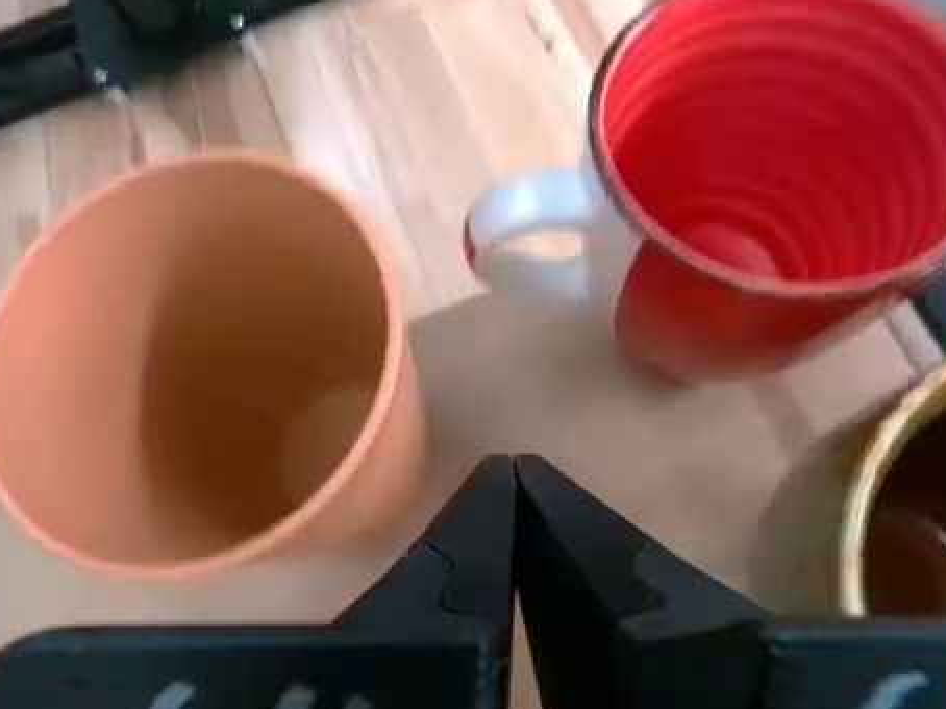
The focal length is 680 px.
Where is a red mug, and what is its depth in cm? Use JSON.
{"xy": [786, 184], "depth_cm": 20.7}
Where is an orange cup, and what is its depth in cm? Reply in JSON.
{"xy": [198, 405], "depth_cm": 19.5}
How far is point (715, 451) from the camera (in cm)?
22.7
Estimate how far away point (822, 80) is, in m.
0.17
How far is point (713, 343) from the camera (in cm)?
16.6
